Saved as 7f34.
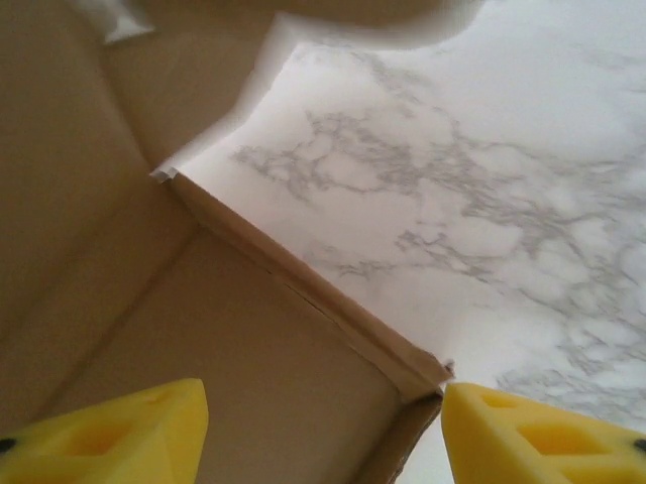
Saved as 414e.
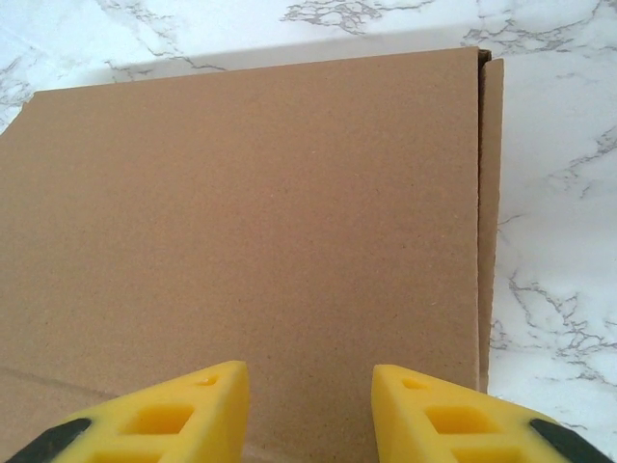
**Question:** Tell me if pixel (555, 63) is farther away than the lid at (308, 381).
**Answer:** Yes.

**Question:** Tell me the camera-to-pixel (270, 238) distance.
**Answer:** About 15.5 centimeters.

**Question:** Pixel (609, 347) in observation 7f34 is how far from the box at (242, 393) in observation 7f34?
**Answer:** About 18.5 centimeters.

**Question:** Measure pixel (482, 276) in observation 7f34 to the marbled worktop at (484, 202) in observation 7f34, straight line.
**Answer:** About 4.3 centimeters.

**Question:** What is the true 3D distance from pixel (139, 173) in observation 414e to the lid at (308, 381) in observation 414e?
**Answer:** About 13.3 centimeters.

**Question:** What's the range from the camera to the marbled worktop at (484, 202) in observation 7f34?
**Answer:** About 22.5 centimeters.

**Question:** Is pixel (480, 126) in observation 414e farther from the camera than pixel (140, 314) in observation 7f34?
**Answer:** No.

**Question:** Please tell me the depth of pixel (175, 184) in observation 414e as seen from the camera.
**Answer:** About 18.1 centimeters.

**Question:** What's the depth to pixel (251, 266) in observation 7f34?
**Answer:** About 22.7 centimeters.

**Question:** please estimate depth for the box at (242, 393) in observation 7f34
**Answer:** About 20.3 centimeters.

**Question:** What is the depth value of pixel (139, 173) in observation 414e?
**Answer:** About 19.1 centimeters.

